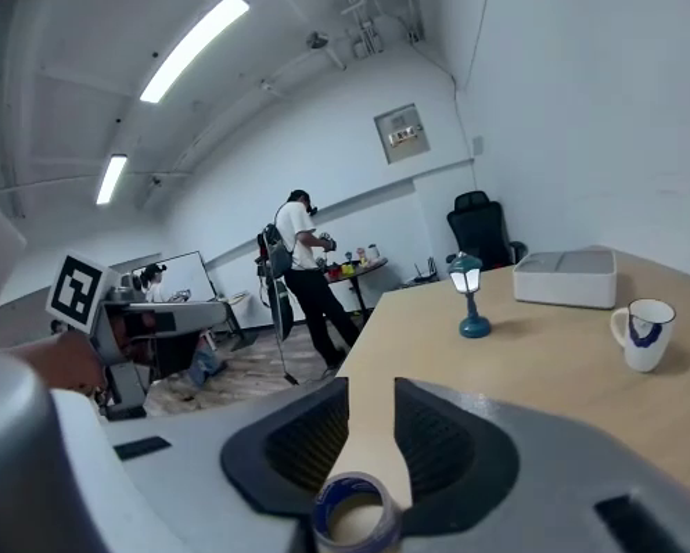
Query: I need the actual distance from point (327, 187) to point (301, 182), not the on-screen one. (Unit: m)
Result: 0.365 m
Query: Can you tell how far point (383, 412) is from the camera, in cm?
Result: 31.3 cm
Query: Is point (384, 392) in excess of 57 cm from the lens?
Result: nope
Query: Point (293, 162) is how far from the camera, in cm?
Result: 237.9 cm
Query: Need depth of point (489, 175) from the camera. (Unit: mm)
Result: 1564 mm
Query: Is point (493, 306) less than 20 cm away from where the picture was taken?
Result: nope
